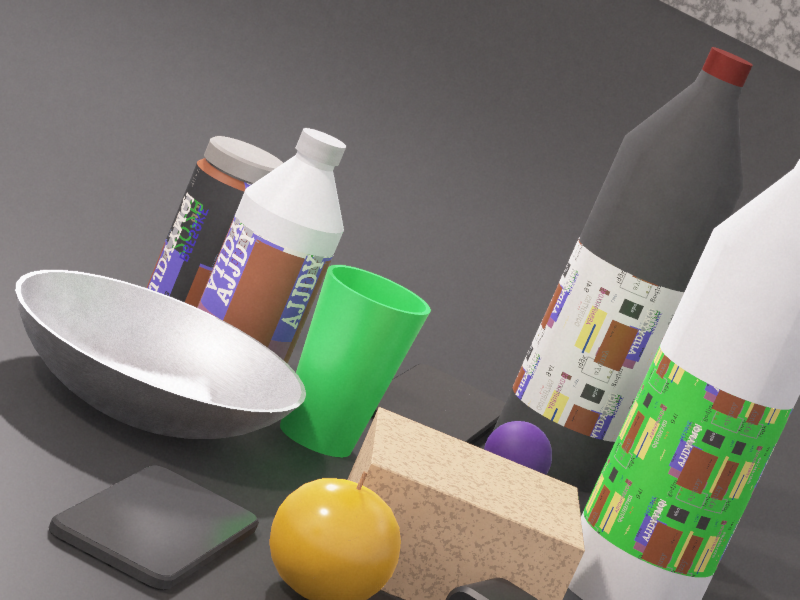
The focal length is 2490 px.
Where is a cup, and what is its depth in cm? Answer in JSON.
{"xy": [351, 357], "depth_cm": 153.9}
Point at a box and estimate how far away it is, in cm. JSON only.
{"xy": [468, 513], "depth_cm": 136.7}
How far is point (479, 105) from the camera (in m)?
3.07
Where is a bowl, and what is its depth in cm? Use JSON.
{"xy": [155, 356], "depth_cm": 156.7}
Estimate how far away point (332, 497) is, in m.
1.30
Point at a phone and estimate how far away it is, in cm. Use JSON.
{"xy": [442, 403], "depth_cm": 174.6}
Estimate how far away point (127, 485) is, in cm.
135.1
